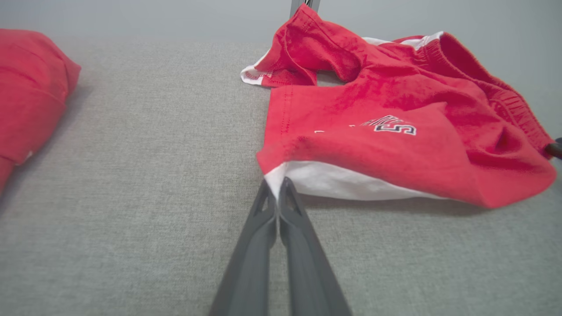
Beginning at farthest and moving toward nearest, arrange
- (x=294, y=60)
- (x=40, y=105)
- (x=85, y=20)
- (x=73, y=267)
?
(x=85, y=20) → (x=294, y=60) → (x=40, y=105) → (x=73, y=267)

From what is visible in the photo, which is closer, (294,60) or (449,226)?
(449,226)

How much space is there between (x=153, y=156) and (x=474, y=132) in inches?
9.45

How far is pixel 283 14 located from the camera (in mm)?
529

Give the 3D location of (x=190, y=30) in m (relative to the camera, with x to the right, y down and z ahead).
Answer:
(-0.222, -0.309, 0.532)

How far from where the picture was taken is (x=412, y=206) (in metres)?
0.144

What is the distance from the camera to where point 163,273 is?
0.342 ft

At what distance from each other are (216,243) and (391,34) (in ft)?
2.258

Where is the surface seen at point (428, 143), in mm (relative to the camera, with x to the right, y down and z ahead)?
(86, -7, 124)

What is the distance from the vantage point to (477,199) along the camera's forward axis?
0.424ft

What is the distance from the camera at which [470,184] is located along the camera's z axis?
0.123m

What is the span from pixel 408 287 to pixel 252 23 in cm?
59.9

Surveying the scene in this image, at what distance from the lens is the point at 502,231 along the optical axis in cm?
14.1

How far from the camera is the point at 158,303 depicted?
9.7cm

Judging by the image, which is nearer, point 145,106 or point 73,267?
point 73,267

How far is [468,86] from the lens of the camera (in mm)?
202

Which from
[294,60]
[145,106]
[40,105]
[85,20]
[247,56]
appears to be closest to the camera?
[40,105]

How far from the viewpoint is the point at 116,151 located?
0.476 feet

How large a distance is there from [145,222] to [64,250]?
0.126 ft

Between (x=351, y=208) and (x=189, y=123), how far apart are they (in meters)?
0.134

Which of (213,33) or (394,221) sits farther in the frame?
(213,33)

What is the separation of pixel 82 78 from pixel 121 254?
186 millimetres

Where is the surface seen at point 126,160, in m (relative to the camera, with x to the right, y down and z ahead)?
(-0.100, 0.004, 0.141)
